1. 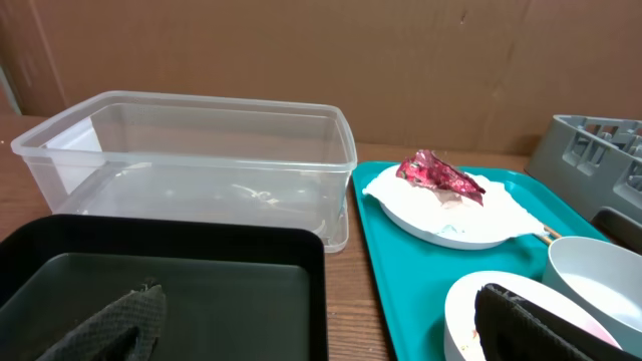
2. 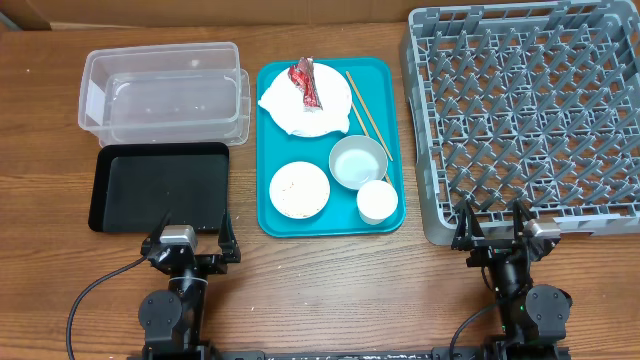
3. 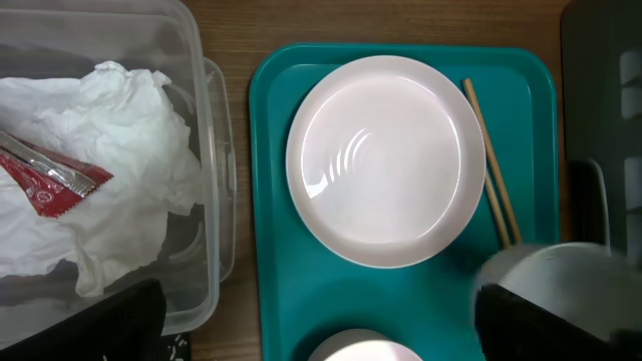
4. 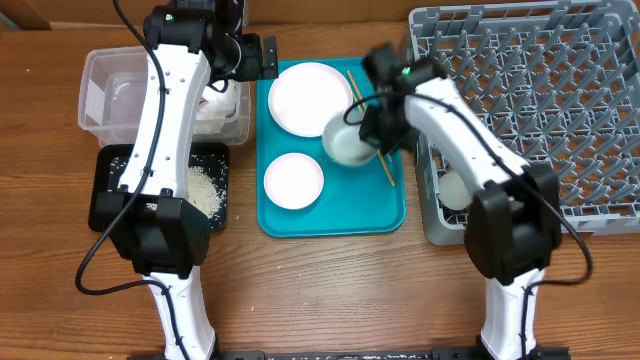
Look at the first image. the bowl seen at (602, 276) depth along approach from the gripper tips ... 18.3 centimetres
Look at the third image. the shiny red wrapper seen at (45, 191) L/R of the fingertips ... left
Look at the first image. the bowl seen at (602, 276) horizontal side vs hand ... right
